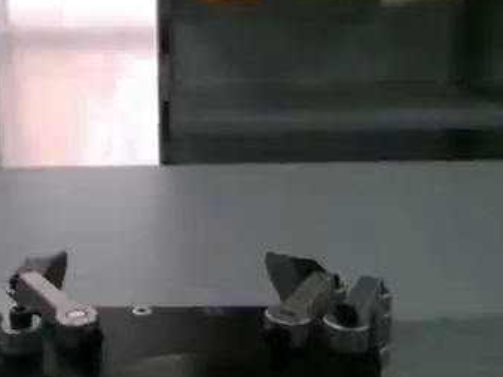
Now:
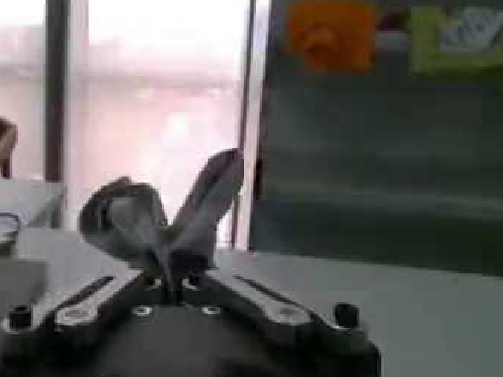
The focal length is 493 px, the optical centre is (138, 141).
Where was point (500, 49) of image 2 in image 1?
out of view
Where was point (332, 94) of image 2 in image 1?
[241, 30]
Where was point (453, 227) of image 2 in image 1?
[360, 144]
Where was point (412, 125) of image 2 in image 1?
[317, 53]
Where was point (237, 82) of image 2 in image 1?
[154, 29]
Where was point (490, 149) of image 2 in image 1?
[387, 69]
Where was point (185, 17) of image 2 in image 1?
out of view
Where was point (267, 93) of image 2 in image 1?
[165, 28]
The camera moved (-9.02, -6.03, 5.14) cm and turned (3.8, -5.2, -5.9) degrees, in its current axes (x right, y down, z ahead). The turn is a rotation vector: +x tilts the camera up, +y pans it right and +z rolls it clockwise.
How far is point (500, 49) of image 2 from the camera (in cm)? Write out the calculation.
Match in image 1: out of view, so can't triangulate
Depth by eye ≈ 102.1 cm
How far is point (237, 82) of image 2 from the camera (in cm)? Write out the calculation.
Match in image 1: (154, 29)
Lens distortion: small
With the camera's turn undone = (154, 29) rotated by (-3.8, 5.2, 5.9) degrees = (208, 67)
Parallax in x = 208 − 237 = -29 px
Pixels from centre = 208 − 138 = 70 px
Depth = (focal length × move right − pixels from centre × move ahead) ÷ parallax = (493 × (-9.02) − 70 × 5.14) ÷ (-29) = (-4446.86 − 359.8) ÷ (-29) = -4806.66 ÷ (-29) = 165.7 cm
